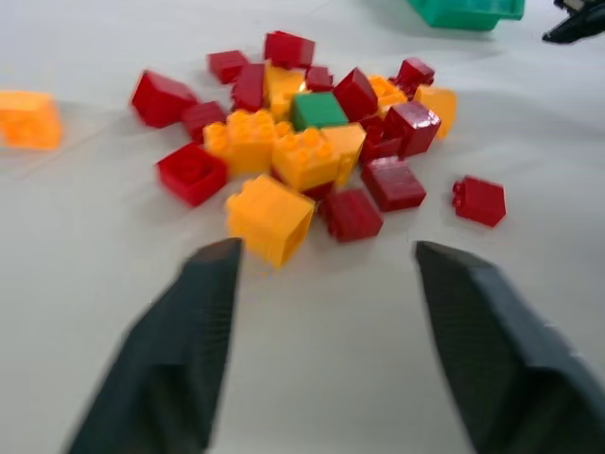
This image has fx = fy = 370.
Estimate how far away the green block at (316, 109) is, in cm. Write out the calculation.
Real size ≈ 3.4 cm
Edges: (292, 113), (340, 107)
Size in the image = √((340 - 292)² + (113 - 107)²) = 48 px
Depth = focal length · real size / size in the image = 370 · 3.4 / 48 = 26.2 cm
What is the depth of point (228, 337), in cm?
8.4
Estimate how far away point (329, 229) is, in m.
0.224
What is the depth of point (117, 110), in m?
0.281
